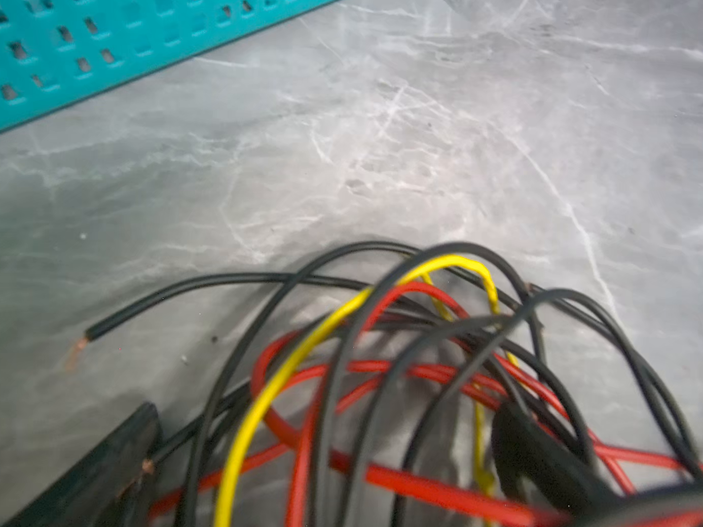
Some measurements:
> Gripper-frame vertical error to the teal basket at (4, 25)? Roughly is fine. Spell it out.
Up four inches
> From the jaws, how far left or right is the teal basket at (4, 25)? Roughly is fine. Spell it out.
Left three inches
